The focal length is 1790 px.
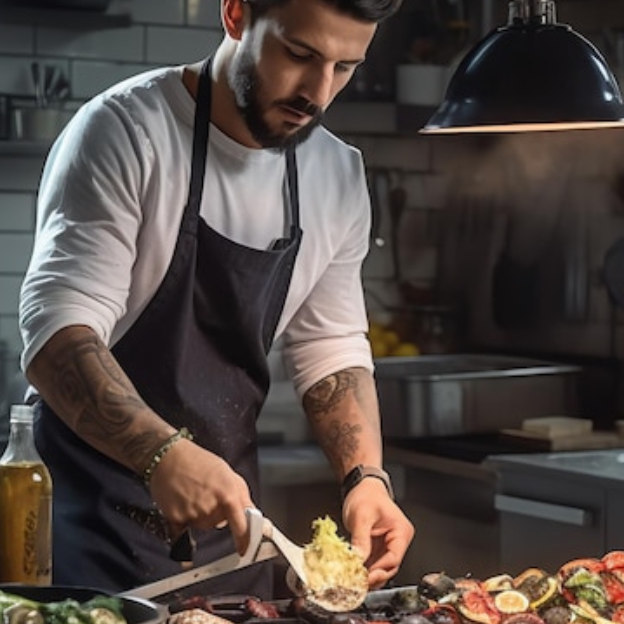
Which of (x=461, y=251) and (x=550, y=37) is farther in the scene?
(x=461, y=251)

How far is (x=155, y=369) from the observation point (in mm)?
3356

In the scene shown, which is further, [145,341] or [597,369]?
[597,369]

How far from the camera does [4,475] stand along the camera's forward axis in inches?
104

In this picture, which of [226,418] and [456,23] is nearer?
[226,418]

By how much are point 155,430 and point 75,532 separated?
492 mm

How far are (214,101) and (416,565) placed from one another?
7.75 feet

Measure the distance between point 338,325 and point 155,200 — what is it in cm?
51

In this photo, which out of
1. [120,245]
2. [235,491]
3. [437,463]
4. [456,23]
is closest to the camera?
[235,491]

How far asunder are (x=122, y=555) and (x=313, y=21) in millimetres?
1020

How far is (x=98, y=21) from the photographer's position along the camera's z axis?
19.3ft

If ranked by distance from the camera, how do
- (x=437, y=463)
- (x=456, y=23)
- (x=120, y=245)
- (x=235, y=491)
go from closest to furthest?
(x=235, y=491), (x=120, y=245), (x=437, y=463), (x=456, y=23)

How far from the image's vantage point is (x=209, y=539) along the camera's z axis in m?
3.36

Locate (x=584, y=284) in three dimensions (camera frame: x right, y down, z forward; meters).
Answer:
(0.92, -0.09, 6.02)

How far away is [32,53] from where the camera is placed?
19.7 ft

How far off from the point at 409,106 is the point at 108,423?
3.46 m

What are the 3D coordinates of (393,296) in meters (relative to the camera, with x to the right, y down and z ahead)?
(0.30, -0.06, 6.59)

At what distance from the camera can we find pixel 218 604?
2.64 m

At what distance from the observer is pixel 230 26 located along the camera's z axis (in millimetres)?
3283

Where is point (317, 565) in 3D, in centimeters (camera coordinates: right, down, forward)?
(1, 39, 276)

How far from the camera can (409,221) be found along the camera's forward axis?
6596 millimetres

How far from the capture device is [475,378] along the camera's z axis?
551 cm

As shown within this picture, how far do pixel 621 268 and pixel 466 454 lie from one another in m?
0.73
